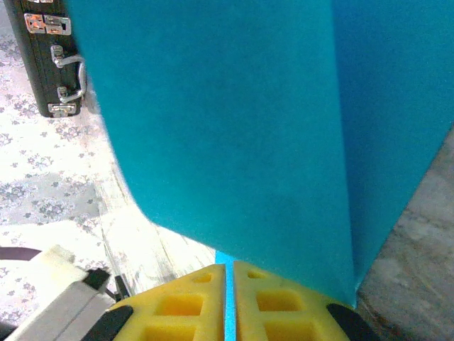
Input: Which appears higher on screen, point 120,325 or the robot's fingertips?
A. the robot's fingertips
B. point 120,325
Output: A.
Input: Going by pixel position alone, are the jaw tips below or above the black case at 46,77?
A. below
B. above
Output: A.
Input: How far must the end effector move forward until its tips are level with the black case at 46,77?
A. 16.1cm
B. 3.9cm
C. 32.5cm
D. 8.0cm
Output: C.
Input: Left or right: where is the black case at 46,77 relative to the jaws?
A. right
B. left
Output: B.
